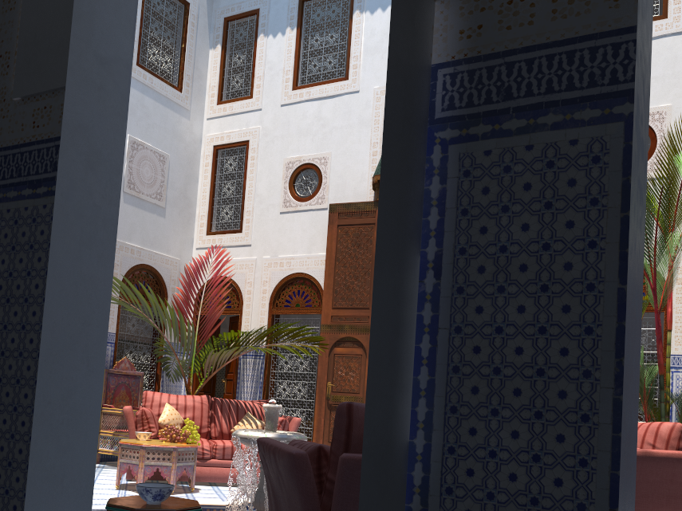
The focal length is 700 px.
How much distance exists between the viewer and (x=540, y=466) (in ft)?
2.97

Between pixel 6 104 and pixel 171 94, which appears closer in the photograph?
pixel 6 104

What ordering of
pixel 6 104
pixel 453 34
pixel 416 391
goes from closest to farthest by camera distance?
pixel 416 391 < pixel 453 34 < pixel 6 104

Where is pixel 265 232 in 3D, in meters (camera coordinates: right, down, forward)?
(-0.76, -0.22, 7.09)

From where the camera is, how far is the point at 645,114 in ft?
2.98

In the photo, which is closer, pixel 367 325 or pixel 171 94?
pixel 367 325

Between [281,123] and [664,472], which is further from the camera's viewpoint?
[281,123]

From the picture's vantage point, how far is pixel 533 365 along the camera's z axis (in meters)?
0.94

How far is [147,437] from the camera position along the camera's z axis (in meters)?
4.82

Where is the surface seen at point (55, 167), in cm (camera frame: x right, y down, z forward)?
(-61, -18, 153)

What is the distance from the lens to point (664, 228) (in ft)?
14.1

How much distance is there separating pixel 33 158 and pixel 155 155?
5722mm

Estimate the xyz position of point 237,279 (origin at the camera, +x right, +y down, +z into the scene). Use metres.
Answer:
(-1.05, 0.25, 7.13)

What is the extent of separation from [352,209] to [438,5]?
5.39 m

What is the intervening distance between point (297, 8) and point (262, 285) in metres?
2.84

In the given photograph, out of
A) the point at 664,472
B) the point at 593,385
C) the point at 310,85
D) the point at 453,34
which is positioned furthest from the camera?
the point at 310,85

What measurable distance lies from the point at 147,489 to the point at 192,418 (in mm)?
3592

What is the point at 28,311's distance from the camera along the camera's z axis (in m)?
1.48

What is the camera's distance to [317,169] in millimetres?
6941

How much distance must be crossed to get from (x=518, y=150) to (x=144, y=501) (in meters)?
1.67

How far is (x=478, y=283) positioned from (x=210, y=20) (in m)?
7.65

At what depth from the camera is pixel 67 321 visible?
1.27 meters

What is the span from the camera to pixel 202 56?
25.8ft
